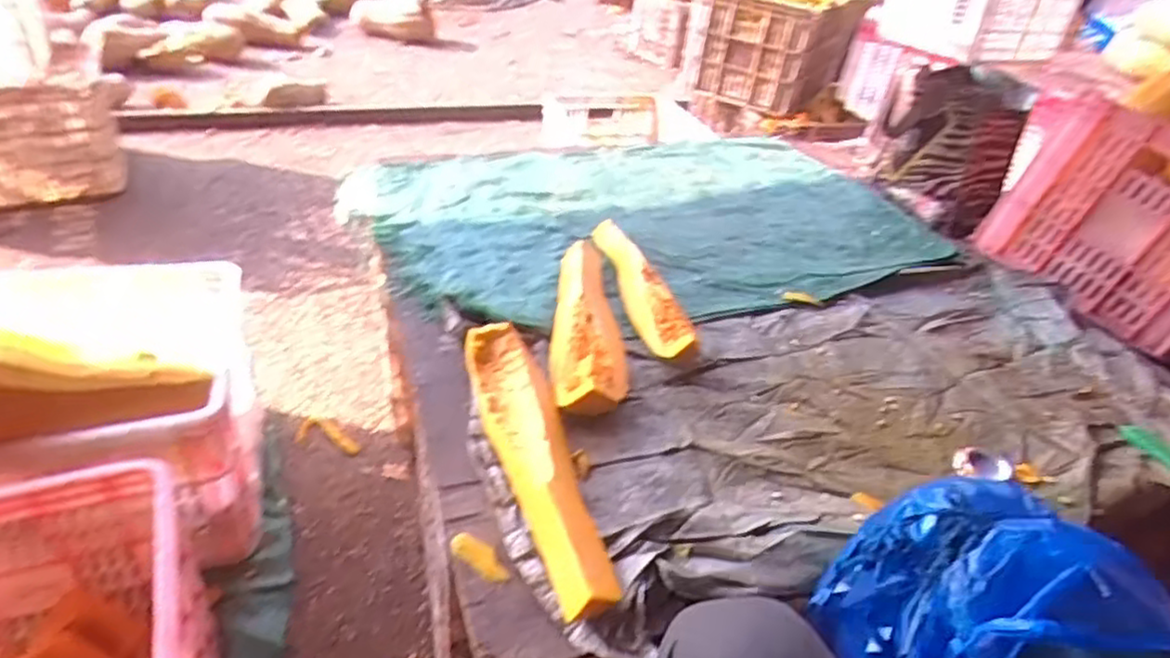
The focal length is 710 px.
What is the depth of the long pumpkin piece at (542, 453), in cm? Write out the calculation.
Edge pixels: (487, 324), (590, 615)
True size ≈ 30.4 cm
Apparent size = sqrt((590 - 487)^2 + (615 - 324)^2) = 309 px
Depth = focal length * true size / apparent size = 710 * 30.4 / 309 = 69.9 cm
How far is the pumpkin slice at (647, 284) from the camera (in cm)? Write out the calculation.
Edge pixels: (598, 223), (682, 354)
True size ≈ 20.8 cm
Apparent size = sqrt((682 - 598)^2 + (354 - 223)^2) = 156 px
Depth = focal length * true size / apparent size = 710 * 20.8 / 156 = 94.7 cm
